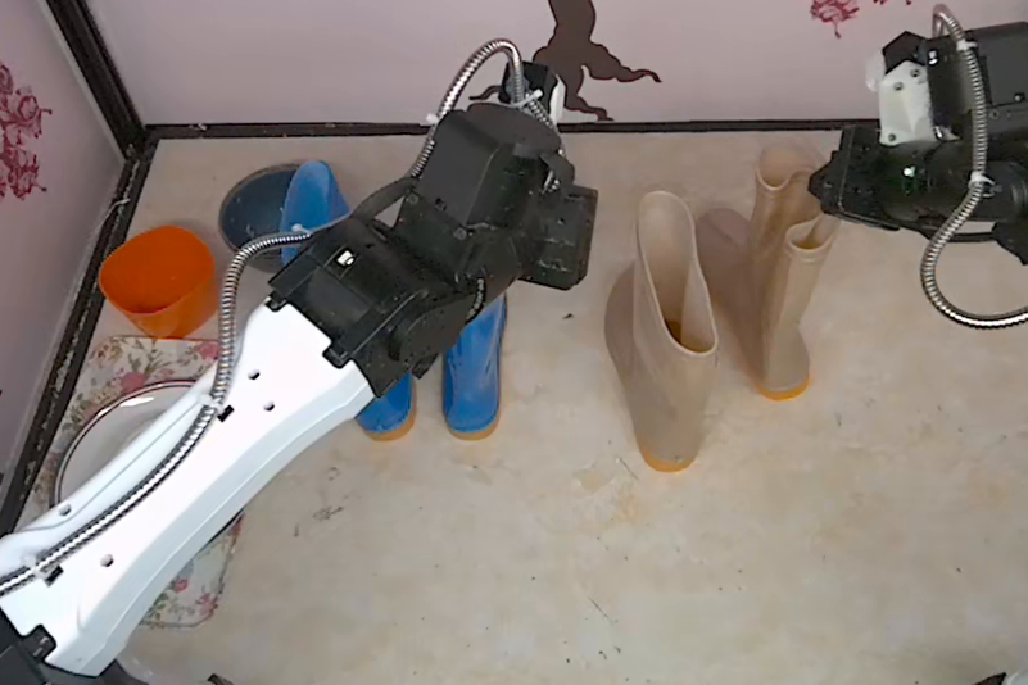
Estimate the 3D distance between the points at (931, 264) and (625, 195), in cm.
41.5
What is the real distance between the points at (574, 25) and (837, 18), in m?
0.335
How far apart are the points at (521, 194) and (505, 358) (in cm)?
52.5
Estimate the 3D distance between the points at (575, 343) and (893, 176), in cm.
46.0
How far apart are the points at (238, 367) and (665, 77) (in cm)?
87.4
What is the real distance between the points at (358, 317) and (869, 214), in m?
0.406
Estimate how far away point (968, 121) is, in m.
0.588
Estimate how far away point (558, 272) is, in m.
0.629
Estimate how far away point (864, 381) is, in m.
0.996
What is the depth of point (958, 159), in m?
0.608
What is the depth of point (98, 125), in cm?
120.6
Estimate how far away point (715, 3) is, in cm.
115.4
